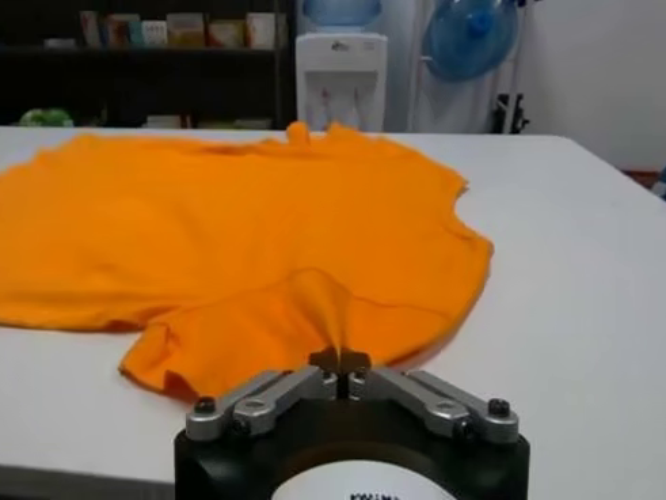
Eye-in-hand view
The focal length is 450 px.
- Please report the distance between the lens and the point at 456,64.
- It's 140.6 cm away.
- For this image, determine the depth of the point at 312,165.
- Somewhere near 52.6 cm.
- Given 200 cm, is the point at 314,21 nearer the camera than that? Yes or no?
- Yes
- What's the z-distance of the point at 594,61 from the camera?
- Approximately 174.2 cm.
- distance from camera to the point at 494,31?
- Roughly 129.1 cm from the viewpoint.
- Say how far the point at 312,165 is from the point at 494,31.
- About 104.8 cm.
